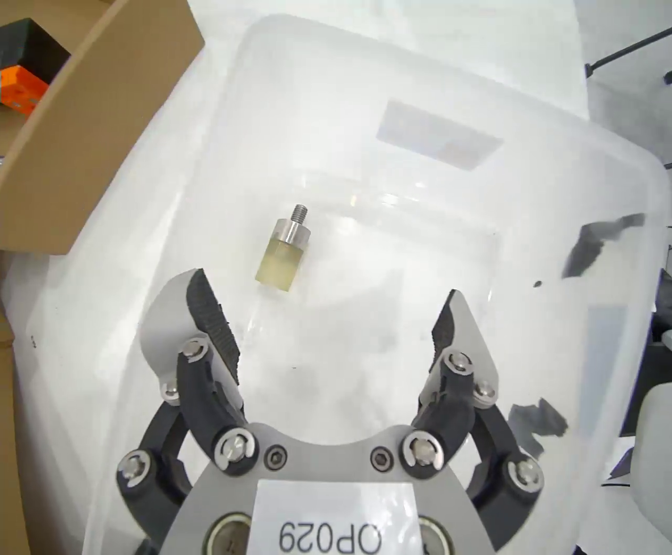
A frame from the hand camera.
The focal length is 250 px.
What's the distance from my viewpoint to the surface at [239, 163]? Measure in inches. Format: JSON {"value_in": 7.6}
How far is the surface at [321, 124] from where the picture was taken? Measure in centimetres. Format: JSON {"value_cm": 19.6}
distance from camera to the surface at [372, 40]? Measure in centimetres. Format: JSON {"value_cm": 20.1}
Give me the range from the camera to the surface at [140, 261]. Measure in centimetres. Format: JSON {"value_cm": 18.6}
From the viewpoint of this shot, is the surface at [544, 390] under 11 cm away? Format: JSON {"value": false}
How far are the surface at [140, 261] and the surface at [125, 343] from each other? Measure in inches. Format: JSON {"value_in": 2.5}
